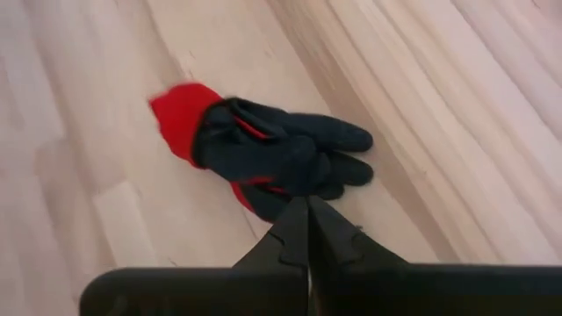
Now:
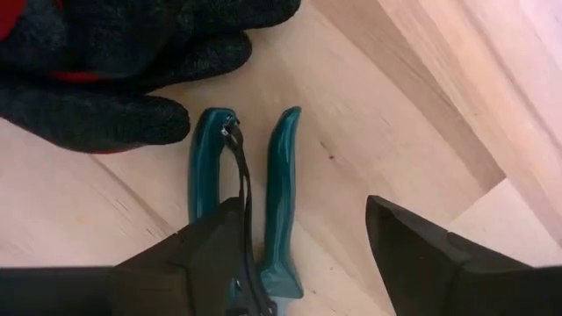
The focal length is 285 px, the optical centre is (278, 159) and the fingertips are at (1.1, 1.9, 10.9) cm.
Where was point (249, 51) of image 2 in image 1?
[344, 193]
